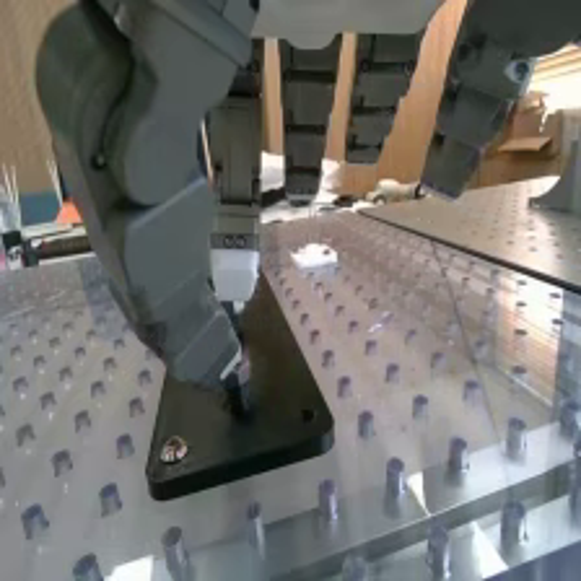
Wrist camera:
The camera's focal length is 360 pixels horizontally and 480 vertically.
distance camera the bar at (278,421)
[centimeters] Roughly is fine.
14
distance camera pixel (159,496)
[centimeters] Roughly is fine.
12
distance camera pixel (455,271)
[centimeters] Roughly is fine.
29
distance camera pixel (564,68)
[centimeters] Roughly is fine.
269
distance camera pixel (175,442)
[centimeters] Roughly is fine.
13
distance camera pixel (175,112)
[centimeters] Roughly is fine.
6
